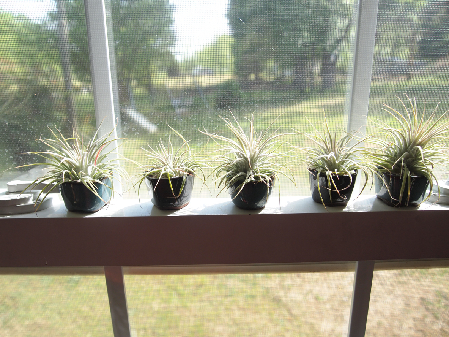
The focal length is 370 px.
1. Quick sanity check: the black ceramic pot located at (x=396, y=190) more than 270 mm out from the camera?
yes
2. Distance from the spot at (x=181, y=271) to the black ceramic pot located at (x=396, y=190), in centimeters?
28 cm
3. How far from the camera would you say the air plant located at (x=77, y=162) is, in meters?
0.43 m
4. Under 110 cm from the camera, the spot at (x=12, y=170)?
yes
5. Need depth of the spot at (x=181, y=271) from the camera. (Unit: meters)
0.47 m
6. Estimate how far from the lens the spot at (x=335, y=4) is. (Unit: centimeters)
45 cm
